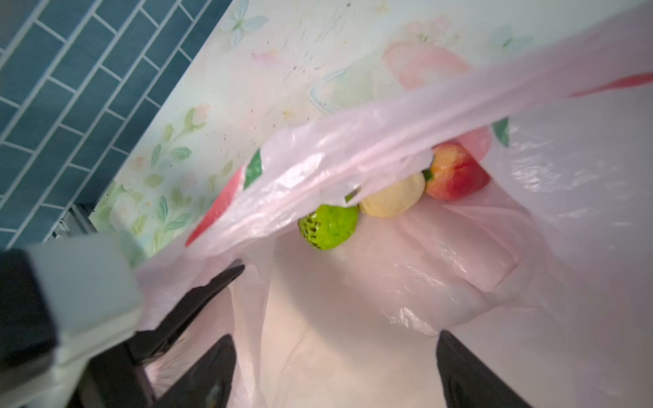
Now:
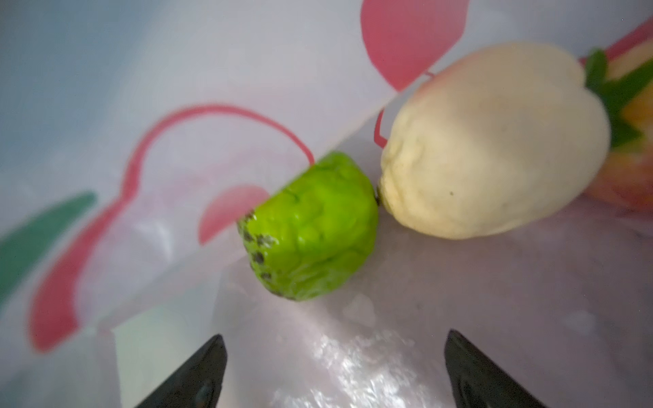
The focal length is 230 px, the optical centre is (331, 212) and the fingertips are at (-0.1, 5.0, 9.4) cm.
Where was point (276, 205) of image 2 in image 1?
[323, 212]
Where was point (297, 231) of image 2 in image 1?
[329, 222]
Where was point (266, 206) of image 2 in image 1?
[319, 211]
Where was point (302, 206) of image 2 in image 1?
[333, 213]
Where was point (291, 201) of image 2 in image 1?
[329, 211]
